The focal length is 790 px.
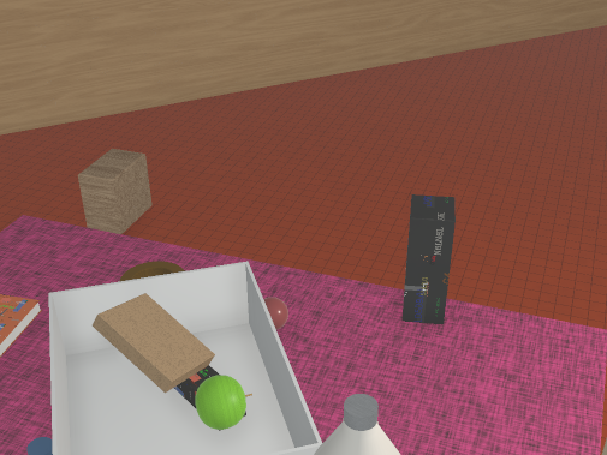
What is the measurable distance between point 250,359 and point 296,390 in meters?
0.236

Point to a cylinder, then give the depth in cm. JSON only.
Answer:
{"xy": [41, 454], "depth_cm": 100.8}

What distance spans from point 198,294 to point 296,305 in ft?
0.600

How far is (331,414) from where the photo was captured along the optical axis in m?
1.108

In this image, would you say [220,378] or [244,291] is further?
[244,291]

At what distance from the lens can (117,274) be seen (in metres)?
1.414

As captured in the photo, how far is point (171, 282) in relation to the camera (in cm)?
120.5

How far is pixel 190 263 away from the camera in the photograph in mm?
1443

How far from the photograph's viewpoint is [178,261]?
1450 millimetres

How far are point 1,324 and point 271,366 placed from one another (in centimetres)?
45.2

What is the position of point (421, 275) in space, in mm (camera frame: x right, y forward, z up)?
(184, 1240, -75)

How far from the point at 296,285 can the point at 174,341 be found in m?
0.327

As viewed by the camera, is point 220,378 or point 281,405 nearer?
point 220,378

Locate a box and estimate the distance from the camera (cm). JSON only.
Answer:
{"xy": [428, 258], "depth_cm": 122.2}

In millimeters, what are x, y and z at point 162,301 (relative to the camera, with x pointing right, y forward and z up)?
(-217, 1218, -115)

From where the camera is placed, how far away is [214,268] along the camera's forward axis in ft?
3.982

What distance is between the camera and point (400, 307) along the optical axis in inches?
52.08

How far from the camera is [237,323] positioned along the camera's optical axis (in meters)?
1.279
